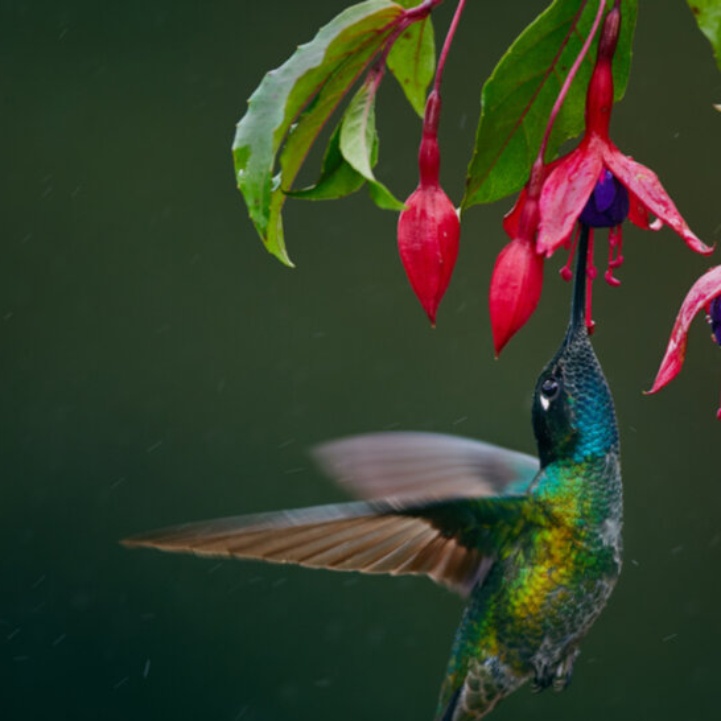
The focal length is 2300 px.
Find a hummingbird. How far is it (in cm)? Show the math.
Pixel: (469, 538)
Opposite edges: (132, 546), (614, 460)
Apparent span = √((614 − 132)² + (546 − 460)²) = 490 px
Physical span ≈ 11.1 cm
Distance = focal length × physical span / apparent span = 2300 × 11.1 / 490 = 52.1 cm
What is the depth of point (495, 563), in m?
0.535
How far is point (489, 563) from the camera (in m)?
0.535
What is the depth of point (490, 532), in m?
0.530
